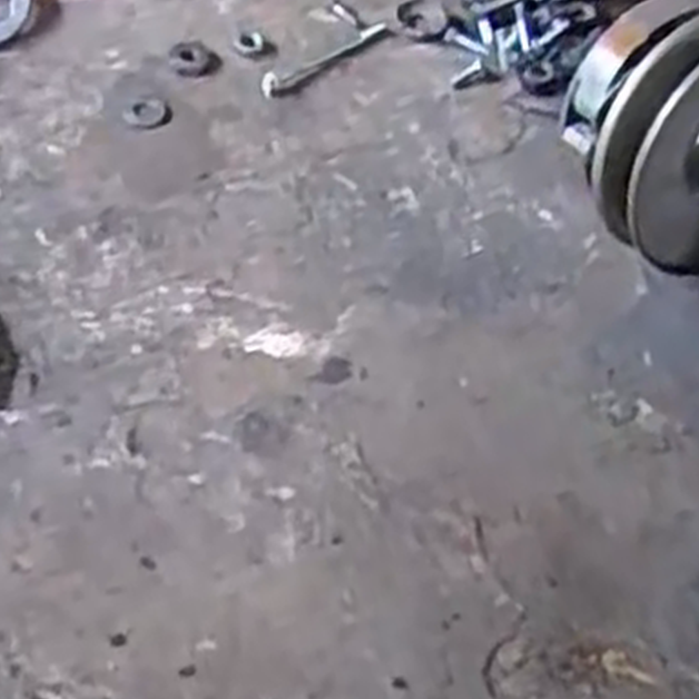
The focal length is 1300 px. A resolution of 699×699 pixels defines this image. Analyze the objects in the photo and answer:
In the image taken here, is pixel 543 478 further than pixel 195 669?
Yes

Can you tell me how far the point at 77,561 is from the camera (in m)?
0.555

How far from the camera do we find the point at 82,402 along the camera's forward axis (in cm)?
60.1

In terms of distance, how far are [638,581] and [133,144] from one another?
34.4cm

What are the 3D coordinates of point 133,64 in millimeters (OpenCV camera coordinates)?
(-124, -163, 735)

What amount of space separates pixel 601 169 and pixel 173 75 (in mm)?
252

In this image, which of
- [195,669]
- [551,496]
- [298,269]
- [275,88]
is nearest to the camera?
[195,669]

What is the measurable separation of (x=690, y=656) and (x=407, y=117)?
32.7 cm

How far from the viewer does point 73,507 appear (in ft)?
1.865

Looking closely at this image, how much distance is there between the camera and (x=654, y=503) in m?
0.592

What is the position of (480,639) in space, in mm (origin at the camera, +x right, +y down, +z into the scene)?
(54, 121, 560)

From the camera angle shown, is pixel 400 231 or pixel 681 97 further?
pixel 400 231

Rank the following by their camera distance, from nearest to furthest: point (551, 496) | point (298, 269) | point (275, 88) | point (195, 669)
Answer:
1. point (195, 669)
2. point (551, 496)
3. point (298, 269)
4. point (275, 88)

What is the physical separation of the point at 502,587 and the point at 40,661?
196 millimetres

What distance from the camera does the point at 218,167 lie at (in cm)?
69.2

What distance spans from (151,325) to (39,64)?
194 mm

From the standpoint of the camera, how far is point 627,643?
0.566 meters

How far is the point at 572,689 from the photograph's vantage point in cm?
55.3

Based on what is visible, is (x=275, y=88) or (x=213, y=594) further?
(x=275, y=88)

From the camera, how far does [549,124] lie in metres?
0.737

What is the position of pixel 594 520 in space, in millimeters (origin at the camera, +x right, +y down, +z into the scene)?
(107, 74, 588)

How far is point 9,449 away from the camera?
0.581 metres

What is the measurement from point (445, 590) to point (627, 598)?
0.254ft
